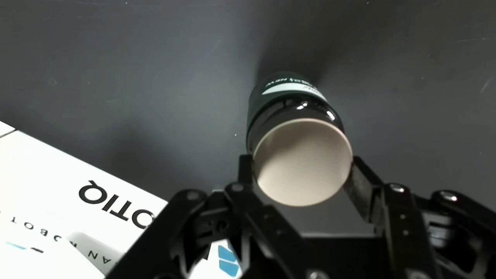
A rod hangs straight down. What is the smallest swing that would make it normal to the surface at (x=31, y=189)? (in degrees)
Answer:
76
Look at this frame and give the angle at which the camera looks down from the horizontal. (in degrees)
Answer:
65
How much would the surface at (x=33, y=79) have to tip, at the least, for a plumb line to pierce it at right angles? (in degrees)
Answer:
0
